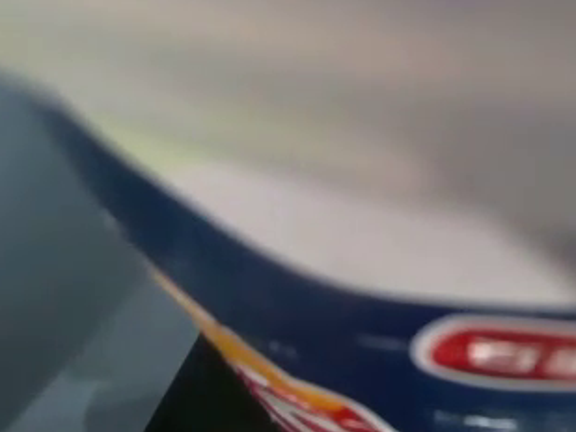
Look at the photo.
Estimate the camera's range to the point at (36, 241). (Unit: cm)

Somewhere near 29.4 cm.

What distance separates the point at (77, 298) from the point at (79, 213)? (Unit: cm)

It's about 4.4 cm.

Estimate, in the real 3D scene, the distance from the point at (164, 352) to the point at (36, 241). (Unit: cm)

8.0 cm

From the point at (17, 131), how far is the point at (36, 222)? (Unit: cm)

The distance is about 5.5 cm.

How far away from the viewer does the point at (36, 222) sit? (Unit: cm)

Roughly 29.9 cm.

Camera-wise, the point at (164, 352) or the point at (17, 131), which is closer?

Pretty sure it's the point at (164, 352).

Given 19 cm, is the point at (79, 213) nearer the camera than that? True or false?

False

